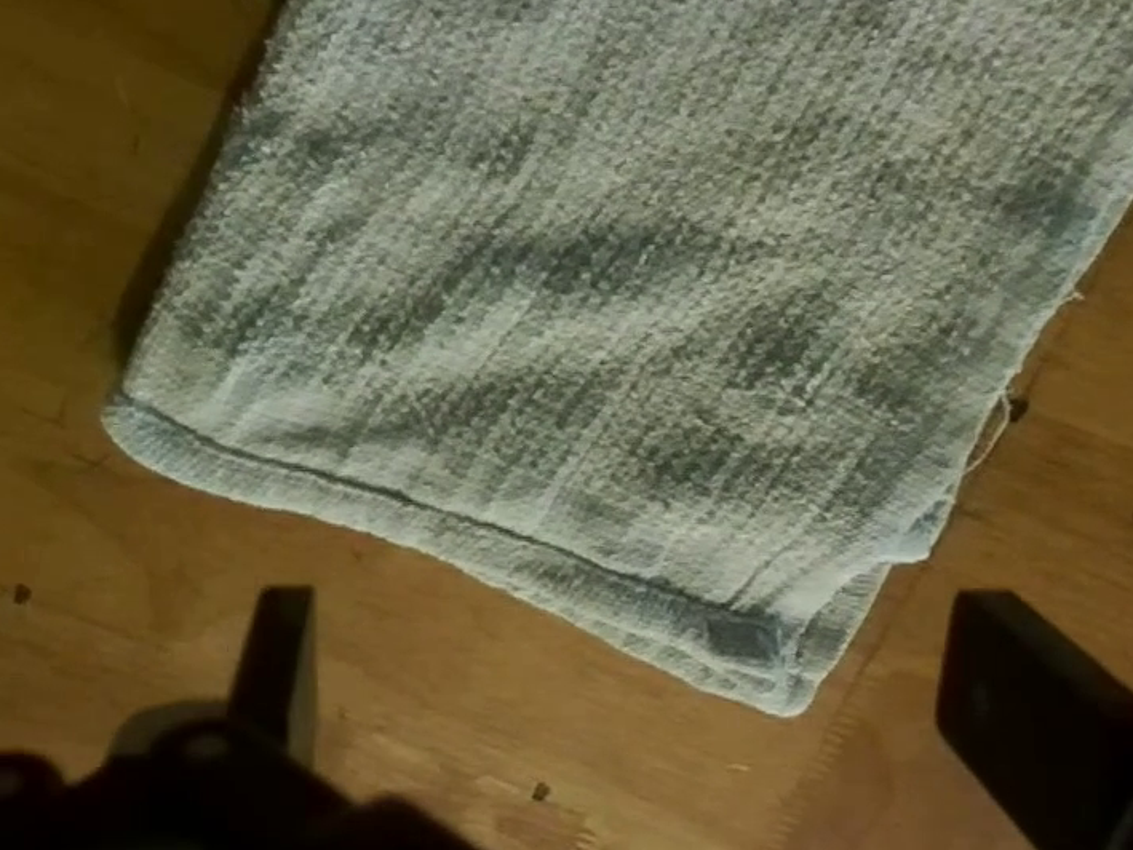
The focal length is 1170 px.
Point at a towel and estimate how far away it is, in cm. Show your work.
Location: (687, 154)
Opposite edges: (285, 5), (1044, 322)
Size in pixels = sqrt((1044 - 285)^2 + (322 - 5)^2) = 823 px
Physical size ≈ 18.9 cm
Distance from the camera = focal length * physical size / size in pixels = 1170 * 18.9 / 823 = 26.9 cm
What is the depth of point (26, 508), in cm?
33.0
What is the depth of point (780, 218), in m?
0.28
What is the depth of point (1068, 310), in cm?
28.0
